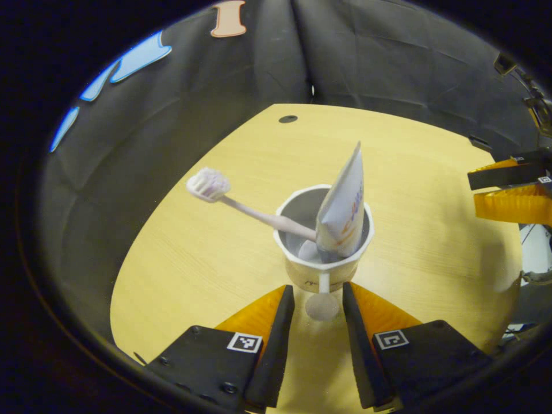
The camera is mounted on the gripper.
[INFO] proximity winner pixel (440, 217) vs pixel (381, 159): Pixel (440, 217)
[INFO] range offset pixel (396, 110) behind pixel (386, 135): 216 mm
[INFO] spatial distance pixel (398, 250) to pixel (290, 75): 726 mm
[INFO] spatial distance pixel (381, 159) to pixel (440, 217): 171 mm
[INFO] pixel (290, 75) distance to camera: 526 mm
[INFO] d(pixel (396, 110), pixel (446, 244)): 718 mm
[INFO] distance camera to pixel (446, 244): 181 mm
